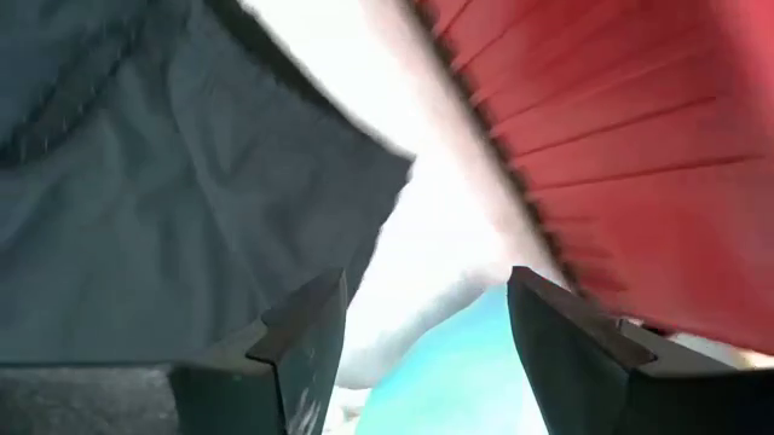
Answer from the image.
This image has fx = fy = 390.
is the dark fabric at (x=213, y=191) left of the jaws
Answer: yes
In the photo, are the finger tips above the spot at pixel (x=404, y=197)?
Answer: no
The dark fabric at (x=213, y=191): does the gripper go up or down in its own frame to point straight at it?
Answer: down
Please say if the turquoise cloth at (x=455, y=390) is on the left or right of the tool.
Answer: right
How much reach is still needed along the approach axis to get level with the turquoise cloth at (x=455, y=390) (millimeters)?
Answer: around 99mm
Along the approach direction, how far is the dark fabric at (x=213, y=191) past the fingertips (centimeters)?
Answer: around 16.5cm
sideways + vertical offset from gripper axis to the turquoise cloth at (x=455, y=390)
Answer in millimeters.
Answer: right by 31mm, then down by 134mm
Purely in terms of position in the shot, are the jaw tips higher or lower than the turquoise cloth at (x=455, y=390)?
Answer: higher
